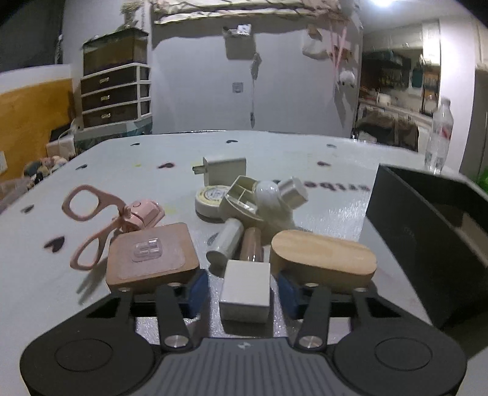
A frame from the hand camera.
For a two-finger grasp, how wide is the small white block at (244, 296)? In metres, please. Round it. Best guess: 0.03 m.
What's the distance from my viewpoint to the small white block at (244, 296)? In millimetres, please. I'd say 136 mm.
